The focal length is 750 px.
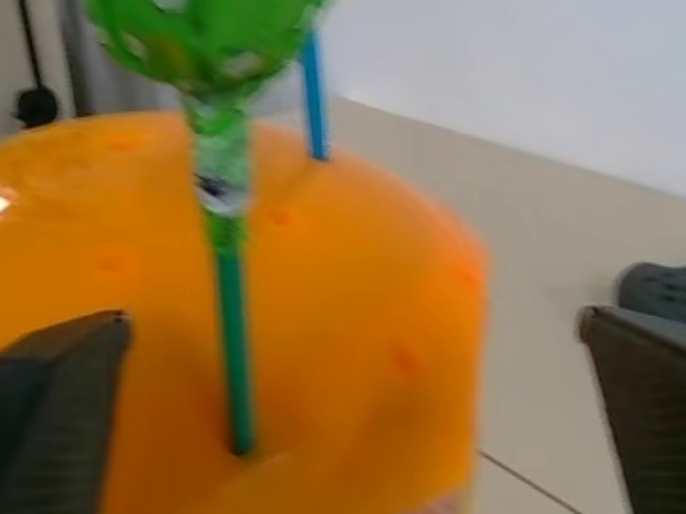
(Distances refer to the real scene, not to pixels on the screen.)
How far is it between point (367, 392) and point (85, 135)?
0.362 ft

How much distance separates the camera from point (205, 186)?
0.095m

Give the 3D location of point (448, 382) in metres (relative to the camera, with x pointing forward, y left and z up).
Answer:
(0.124, -0.018, -0.021)

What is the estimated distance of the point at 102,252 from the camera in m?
0.139

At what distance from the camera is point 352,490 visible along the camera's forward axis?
0.374 ft

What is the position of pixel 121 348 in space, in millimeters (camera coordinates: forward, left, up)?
(91, 28, -11)

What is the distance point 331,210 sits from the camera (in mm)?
153

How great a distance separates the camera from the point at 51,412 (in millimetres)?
70

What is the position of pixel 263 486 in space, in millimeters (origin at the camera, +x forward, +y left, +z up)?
(107, 12, -34)

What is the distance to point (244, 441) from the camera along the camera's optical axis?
0.109m

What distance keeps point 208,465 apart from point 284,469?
12 millimetres

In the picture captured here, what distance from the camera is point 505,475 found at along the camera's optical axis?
315 mm

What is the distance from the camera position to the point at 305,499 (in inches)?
4.31

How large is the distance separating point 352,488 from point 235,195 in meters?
0.050

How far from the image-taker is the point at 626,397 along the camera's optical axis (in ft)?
0.302
